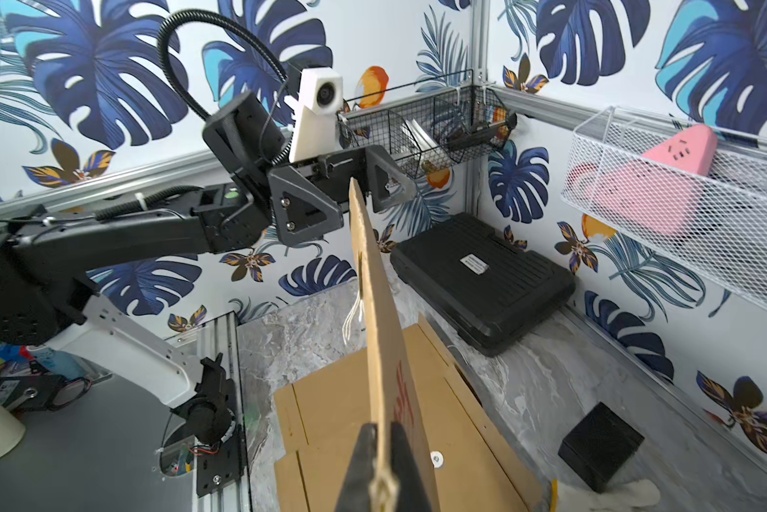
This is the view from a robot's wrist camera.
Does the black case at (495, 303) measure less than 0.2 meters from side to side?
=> no
